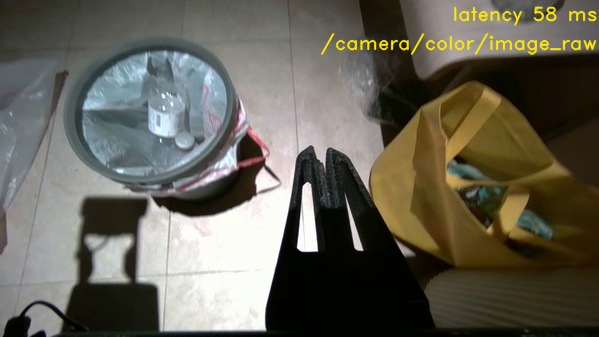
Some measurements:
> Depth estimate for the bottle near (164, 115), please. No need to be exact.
Approximately 578 mm.
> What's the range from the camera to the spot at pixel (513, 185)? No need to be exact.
Approximately 408 mm.
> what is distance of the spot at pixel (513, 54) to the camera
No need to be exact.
Approximately 359 mm.
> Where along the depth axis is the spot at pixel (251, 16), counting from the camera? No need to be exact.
Approximately 891 mm.
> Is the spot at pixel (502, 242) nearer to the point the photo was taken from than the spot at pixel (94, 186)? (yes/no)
Yes.
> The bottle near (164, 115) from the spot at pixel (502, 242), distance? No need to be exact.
Approximately 587 mm.
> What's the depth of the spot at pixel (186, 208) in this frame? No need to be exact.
Approximately 713 mm.
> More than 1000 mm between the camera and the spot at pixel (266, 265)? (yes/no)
No.
